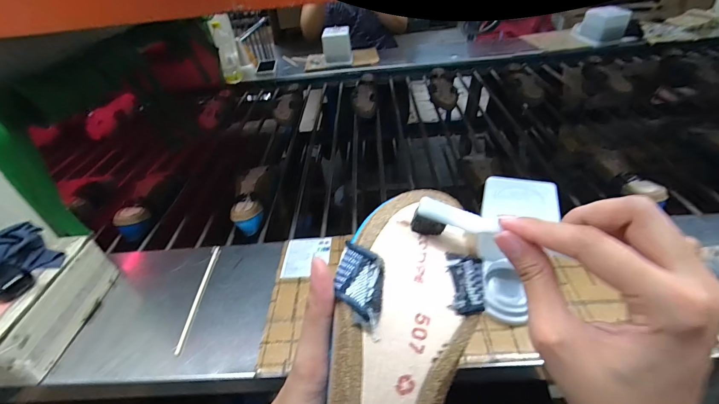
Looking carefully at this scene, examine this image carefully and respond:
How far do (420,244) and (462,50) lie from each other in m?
1.752

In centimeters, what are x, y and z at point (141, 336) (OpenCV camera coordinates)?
(-32.4, 20.0, 50.3)

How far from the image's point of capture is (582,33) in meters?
1.366

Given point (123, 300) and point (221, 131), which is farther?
point (221, 131)

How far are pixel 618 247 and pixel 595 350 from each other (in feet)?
0.163

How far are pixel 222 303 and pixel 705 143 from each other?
1047 millimetres

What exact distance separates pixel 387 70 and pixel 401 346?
1.376 m

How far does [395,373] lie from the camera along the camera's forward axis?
0.179 m

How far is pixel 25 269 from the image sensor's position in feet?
1.586

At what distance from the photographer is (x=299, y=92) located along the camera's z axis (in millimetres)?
1240

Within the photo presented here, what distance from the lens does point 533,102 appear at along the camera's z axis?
1.096 metres

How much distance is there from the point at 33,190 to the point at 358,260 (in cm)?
69.4

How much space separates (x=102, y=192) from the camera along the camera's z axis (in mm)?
896

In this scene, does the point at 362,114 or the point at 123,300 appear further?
the point at 362,114

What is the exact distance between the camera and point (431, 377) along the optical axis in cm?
18.3

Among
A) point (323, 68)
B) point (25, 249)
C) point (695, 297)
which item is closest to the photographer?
point (695, 297)

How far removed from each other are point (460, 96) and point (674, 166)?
77.3 centimetres

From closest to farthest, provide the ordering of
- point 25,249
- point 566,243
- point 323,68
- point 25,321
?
point 566,243 < point 25,321 < point 25,249 < point 323,68

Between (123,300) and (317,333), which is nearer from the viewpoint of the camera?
(317,333)

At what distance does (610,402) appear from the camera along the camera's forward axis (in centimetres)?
15.7

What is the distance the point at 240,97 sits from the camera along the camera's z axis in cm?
140.4

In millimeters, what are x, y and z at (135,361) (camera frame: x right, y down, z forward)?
(-307, 218, 464)

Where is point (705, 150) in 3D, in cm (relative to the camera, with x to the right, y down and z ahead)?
(77.0, -11.5, 75.2)
